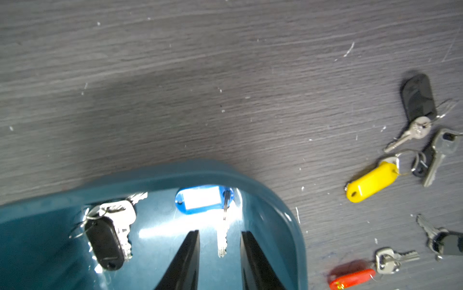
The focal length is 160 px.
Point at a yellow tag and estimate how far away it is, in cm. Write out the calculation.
Position in the image: (378, 178)
Opposite edges: (348, 198), (396, 166)
Span in the image = sqrt((396 - 348)^2 + (198 - 166)^2) = 58 px
Physical span ≈ 4.9 cm
Distance = focal length * physical span / span in the image = 160 * 4.9 / 58 = 13.5 cm
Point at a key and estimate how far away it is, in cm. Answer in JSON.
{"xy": [417, 131], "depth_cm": 13.9}
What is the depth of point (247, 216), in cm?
14.0
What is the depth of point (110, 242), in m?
0.13
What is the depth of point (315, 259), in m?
0.16
